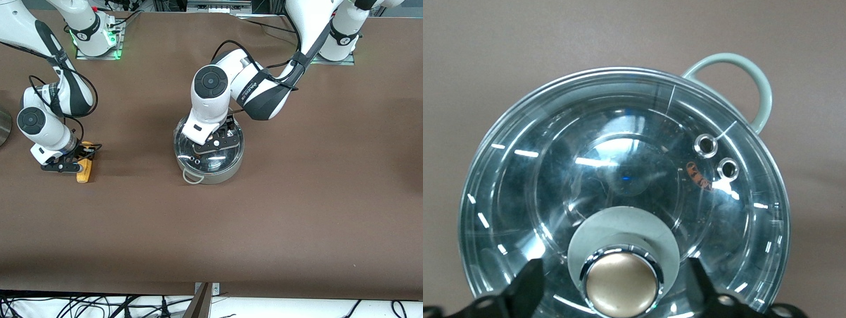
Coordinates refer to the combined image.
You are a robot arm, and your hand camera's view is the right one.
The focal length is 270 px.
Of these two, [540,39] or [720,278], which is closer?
[720,278]

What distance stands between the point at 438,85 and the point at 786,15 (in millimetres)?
401

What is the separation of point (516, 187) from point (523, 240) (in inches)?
1.75

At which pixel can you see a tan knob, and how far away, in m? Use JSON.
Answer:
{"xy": [621, 283], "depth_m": 0.141}

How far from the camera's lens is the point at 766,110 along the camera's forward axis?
20.9 centimetres

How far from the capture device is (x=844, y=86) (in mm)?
318

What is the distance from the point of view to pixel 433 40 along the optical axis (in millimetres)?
301

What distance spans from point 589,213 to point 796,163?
26.3cm

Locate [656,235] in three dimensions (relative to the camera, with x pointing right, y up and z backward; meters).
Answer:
(0.013, -0.046, -0.163)

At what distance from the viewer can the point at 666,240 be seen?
16.5 centimetres

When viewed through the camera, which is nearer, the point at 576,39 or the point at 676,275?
the point at 676,275

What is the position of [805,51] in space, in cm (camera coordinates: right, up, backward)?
(19.4, 12.2, -31.1)

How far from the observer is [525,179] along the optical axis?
20.7cm

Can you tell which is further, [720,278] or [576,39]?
[576,39]

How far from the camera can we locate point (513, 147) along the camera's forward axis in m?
0.194

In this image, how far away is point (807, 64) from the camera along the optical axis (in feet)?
1.029

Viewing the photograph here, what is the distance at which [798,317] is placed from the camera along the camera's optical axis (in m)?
0.095

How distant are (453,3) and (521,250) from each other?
0.276 m
